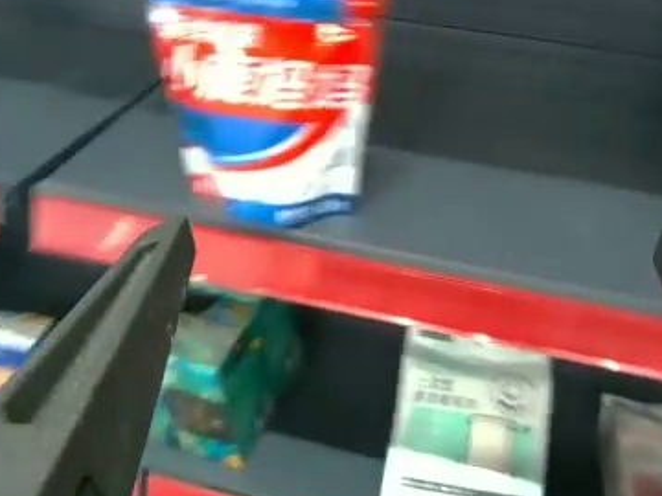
1. whats closer to the camera the point at 409,263 or the point at 171,491
The point at 409,263 is closest.
2. Estimate the camera's range to the point at 221,96. Give it in m.
Around 0.385 m.
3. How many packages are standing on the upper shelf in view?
There is one package on the upper shelf.
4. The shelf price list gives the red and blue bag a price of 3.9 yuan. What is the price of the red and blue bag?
The red and blue bag costs 3.9 yuan.
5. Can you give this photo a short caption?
Packaged goods on dark shelves with red edging, seen up close by a gripper.
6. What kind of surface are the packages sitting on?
They are sitting on dark grey shelves, like those in a shop display.
7. what depth is the pouch at 271,78 at
Give it in m.
About 0.372 m.
